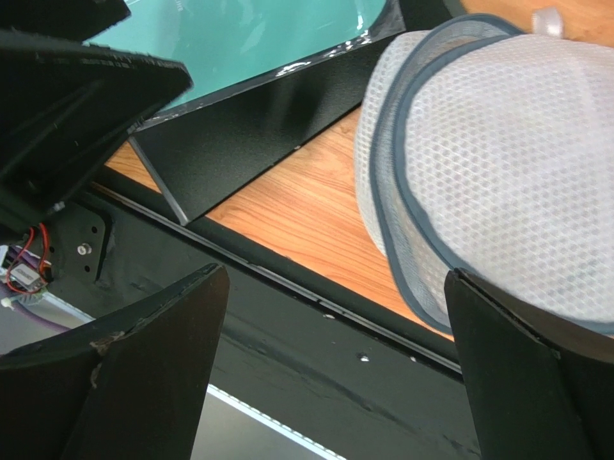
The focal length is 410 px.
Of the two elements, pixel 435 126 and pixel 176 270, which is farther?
pixel 176 270

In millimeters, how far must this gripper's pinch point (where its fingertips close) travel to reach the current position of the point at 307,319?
190

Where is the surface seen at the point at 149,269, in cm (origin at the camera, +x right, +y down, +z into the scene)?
(-13.6, 3.5, 36.9)

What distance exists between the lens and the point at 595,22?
8.63 inches

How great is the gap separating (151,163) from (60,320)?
0.680 ft

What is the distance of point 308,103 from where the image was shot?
0.278 metres

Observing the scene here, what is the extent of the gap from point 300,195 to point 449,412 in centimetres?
20.2

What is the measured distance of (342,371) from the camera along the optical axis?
332mm

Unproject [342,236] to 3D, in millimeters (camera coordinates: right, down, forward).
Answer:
(27, 4, 304)

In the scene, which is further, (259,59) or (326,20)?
(259,59)

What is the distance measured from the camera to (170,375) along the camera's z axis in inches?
4.17

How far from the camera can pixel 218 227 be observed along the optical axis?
1.114ft

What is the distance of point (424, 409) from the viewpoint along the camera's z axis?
0.316 m

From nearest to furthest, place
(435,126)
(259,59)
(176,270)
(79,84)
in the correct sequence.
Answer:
(79,84) → (435,126) → (259,59) → (176,270)

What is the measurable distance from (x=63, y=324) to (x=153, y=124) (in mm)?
233

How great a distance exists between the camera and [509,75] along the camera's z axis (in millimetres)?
179

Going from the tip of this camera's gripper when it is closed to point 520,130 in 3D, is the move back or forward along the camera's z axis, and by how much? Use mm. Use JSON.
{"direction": "forward", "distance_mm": 21}

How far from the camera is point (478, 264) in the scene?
17.1 cm

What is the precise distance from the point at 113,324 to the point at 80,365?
0.081 ft

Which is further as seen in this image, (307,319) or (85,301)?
(85,301)

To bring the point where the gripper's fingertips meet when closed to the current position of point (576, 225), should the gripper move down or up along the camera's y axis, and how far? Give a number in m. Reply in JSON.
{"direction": "up", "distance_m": 0.019}

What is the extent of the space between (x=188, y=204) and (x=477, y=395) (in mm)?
260

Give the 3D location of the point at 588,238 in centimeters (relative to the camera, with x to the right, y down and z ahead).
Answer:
(11.6, 0.4, 16.1)

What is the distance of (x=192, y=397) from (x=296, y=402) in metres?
0.253

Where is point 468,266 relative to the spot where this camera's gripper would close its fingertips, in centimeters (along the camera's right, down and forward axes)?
(5.9, -0.1, 2.3)

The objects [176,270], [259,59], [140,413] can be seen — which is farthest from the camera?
[176,270]

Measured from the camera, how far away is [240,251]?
0.338 metres
